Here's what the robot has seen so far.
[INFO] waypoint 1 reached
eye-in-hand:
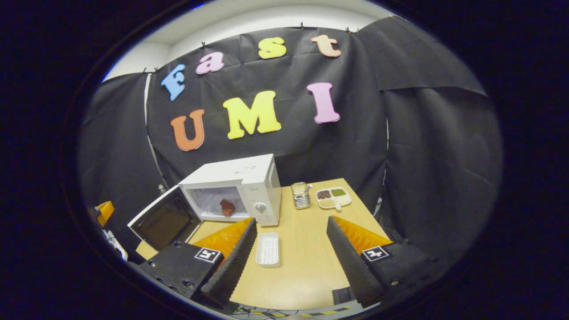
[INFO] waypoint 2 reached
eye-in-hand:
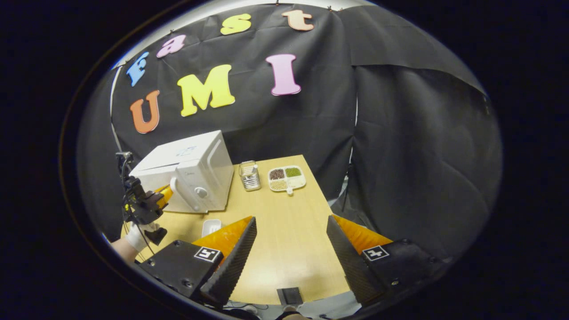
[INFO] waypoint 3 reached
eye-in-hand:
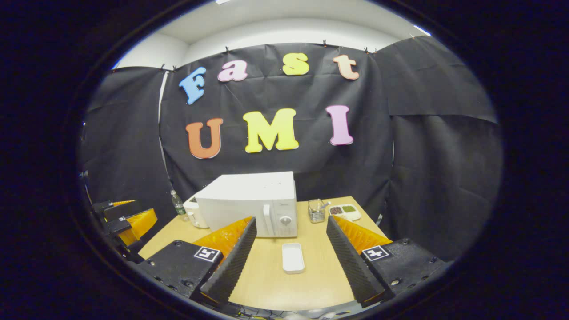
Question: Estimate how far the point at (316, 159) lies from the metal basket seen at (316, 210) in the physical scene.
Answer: 40.8 centimeters

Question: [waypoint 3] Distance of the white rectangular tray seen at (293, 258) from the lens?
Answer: 41.1 centimeters

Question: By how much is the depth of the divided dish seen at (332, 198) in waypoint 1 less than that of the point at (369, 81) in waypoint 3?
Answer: 12.3 centimeters

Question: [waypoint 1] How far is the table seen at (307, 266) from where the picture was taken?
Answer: 31.9 centimeters

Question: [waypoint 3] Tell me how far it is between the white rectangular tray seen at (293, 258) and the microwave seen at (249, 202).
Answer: 28.9 centimeters

